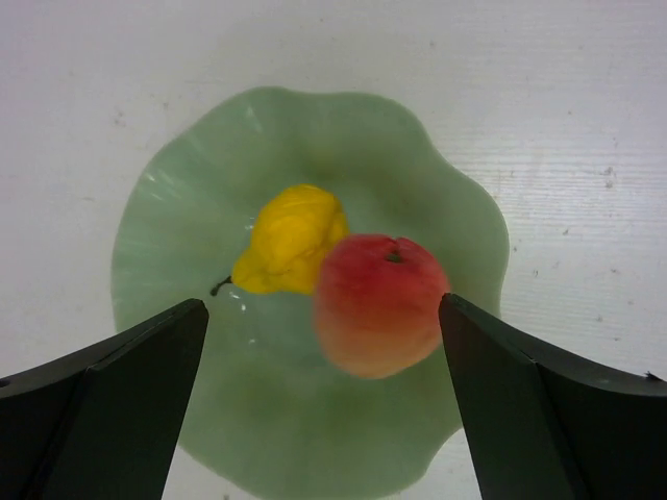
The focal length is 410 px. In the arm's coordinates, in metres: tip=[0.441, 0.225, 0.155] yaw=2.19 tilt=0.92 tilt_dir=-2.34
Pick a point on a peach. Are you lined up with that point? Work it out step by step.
Peach: pixel (380, 286)
Where the gripper would land if lowered straight down: (350, 295)
Error right in the picture ~ 0.015 m
Error up in the picture ~ 0.004 m
Picture right, in the arm's axes = (cos(yaw), sin(yaw)) = (cos(2.19), sin(2.19)) = (-0.580, 0.814)
Picture up, in the arm's axes = (-sin(yaw), cos(yaw)) = (-0.814, -0.580)
Move = error right * picture right + error up * picture up = 0.015 * (-0.580, 0.814) + 0.004 * (-0.814, -0.580) = (-0.012, 0.010) m
New position = tip + move = (0.441, 0.225) + (-0.012, 0.010) = (0.429, 0.235) m
Length of the move = sqrt((-0.012)**2 + 0.010**2) = 0.016 m
Lined up (within 0.02 m)? 0.016 < 0.02, so yes
